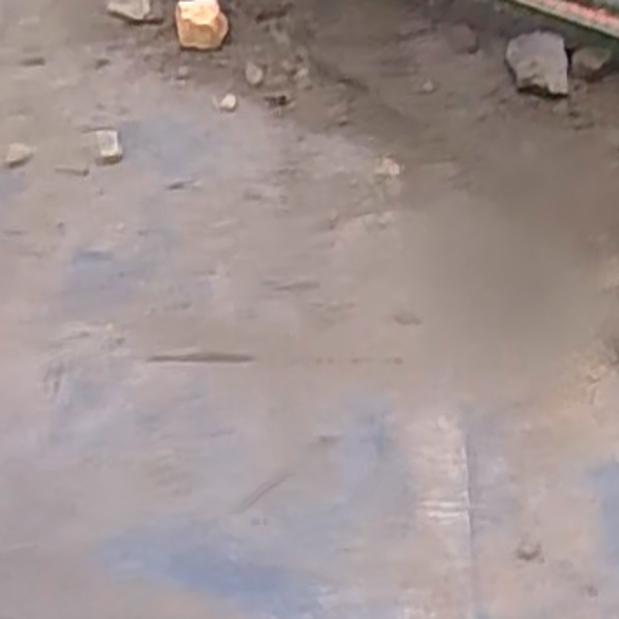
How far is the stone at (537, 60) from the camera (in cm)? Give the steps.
Edges: (536, 30), (536, 94)
Physical size ≈ 4.1 cm
Size in the image = 94 - 30 = 64 px
Focal length ≈ 1050 px
Distance from the camera = focal length · physical size / size in the image = 1050 · 4.1 / 64 = 67.3 cm
